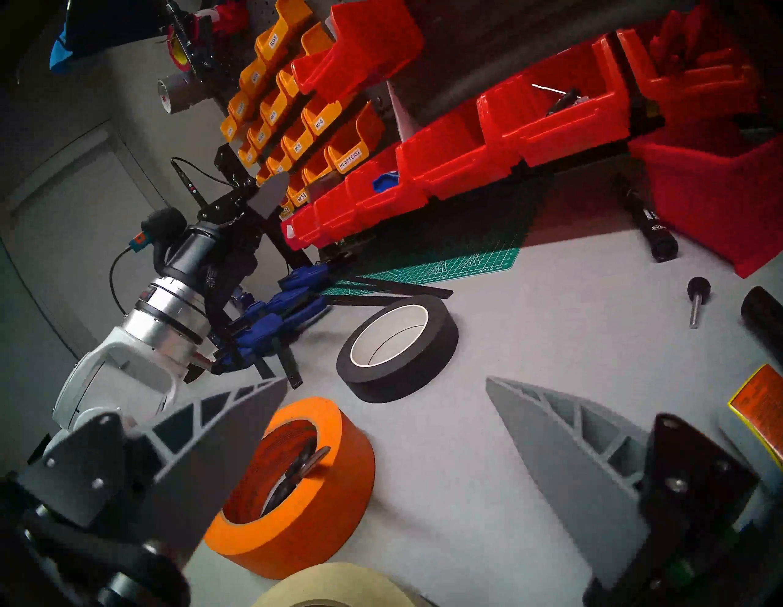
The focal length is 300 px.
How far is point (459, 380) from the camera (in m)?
0.21
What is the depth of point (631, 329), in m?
0.16
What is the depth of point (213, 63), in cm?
44.0
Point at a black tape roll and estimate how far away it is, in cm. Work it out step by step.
Location: (384, 374)
Opposite edges: (347, 384), (450, 316)
Size in the image = sqrt((450 - 347)^2 + (384 - 316)^2) = 123 px
Actual size: about 9.8 cm
Depth = focal length * actual size / size in the image = 300 * 9.8 / 123 = 23.9 cm
